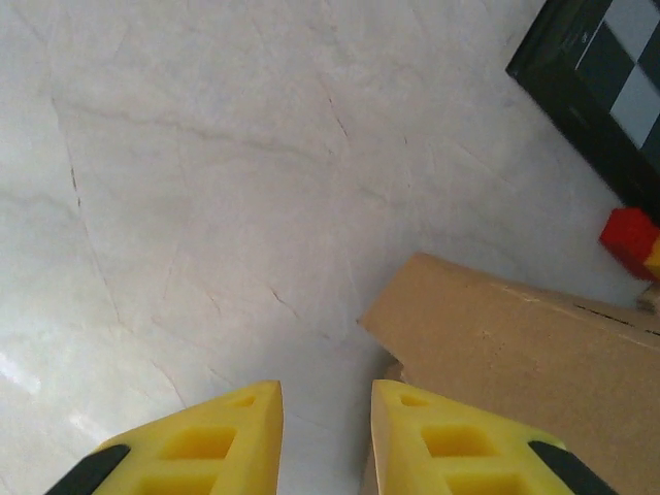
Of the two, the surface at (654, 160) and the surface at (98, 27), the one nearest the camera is the surface at (98, 27).
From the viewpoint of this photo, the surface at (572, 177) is 31 centimetres away.
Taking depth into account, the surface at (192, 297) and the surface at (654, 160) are 32 centimetres apart.
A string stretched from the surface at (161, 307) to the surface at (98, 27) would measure 14 centimetres.
